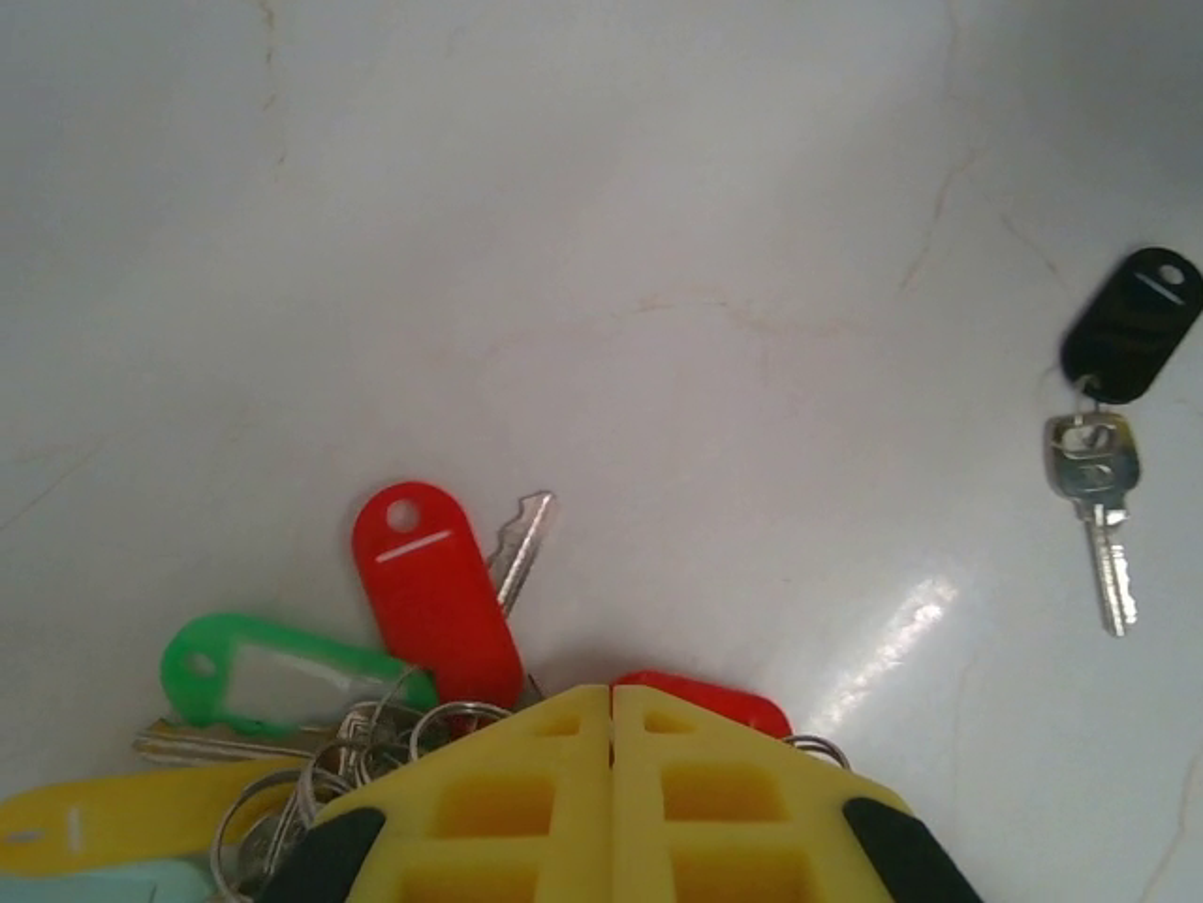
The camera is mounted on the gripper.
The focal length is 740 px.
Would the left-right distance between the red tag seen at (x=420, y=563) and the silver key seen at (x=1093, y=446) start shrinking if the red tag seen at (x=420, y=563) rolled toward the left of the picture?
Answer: No
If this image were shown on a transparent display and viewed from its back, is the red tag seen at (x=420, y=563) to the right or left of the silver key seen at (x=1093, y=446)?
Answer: Right
